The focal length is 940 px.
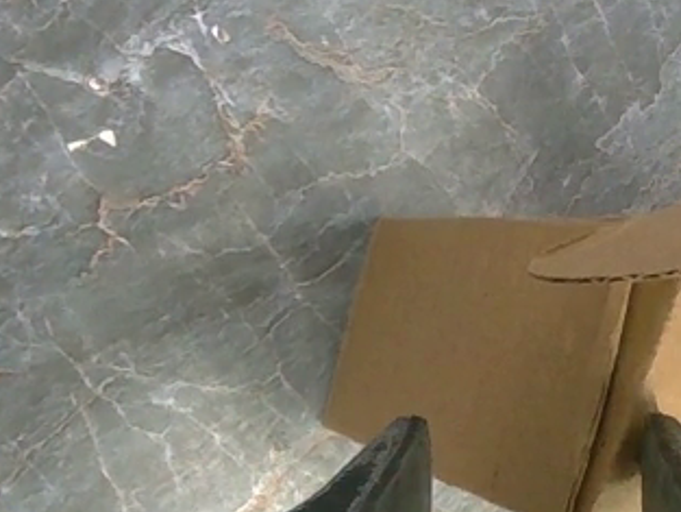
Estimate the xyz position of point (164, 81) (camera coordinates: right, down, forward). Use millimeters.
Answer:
(-34, -34, 202)

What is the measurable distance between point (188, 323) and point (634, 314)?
0.099 meters

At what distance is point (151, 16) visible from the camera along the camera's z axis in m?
0.200

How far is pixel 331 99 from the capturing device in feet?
0.714

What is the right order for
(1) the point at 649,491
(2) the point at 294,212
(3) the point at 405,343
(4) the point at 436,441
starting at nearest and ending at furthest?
(1) the point at 649,491, (4) the point at 436,441, (3) the point at 405,343, (2) the point at 294,212

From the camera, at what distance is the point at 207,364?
0.683 feet

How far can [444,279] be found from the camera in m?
0.187

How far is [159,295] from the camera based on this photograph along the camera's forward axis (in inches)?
7.99

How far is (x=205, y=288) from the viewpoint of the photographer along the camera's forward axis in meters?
0.207

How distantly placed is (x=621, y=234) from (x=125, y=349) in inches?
4.05

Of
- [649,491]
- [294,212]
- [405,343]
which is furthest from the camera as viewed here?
[294,212]

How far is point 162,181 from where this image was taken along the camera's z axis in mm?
202

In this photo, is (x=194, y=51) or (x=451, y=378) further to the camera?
(x=194, y=51)

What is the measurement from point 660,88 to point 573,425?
0.492 ft

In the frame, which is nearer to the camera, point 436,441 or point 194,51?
point 436,441

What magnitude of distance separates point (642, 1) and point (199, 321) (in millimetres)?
150

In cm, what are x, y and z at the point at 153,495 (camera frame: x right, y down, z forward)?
(-3.8, 5.0, 20.4)

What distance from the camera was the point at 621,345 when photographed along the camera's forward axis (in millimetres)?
142

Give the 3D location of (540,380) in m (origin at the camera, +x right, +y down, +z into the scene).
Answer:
(0.033, 0.020, 0.152)

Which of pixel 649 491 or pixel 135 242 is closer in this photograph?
pixel 649 491

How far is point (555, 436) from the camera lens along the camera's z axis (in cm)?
14.5

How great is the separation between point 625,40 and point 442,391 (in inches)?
5.13

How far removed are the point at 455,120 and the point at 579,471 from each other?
0.371 ft
